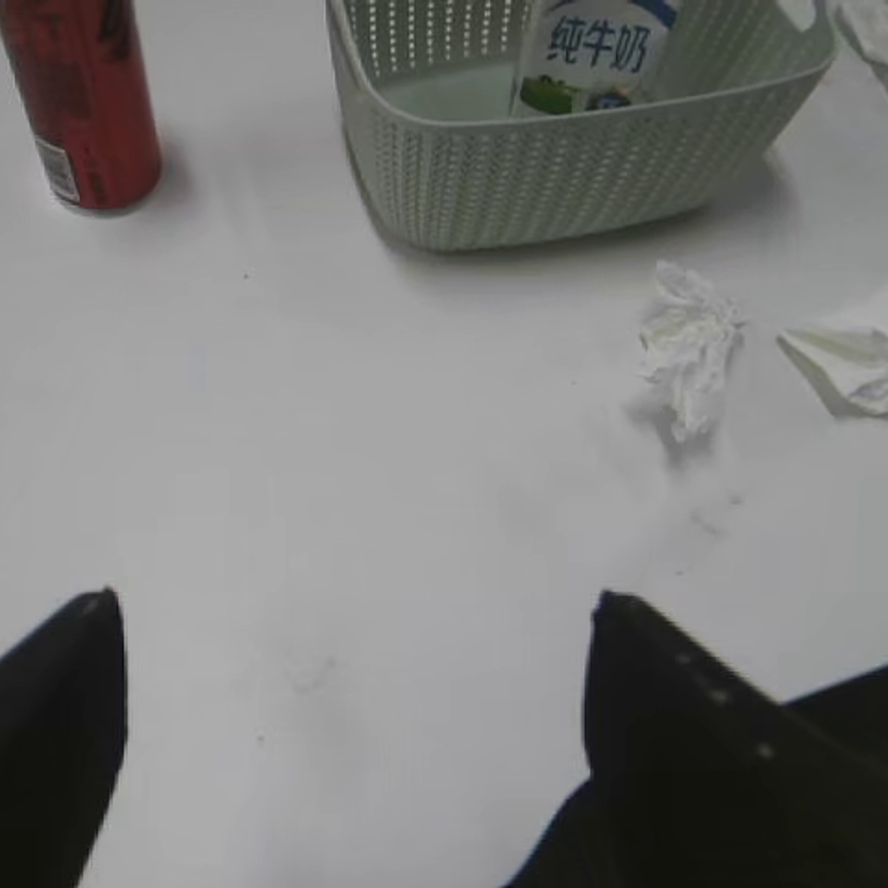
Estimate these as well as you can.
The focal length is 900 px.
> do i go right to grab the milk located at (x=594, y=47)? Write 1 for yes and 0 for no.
1
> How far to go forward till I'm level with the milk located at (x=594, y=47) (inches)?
14.6 inches along the approach axis.
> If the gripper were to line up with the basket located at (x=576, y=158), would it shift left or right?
right
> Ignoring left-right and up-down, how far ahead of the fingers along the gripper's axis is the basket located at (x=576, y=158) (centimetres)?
Roughly 29.3 centimetres ahead of the tips.
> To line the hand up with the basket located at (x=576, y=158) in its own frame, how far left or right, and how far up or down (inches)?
It's 3.7 inches to the right and 1.6 inches up in the gripper's frame.
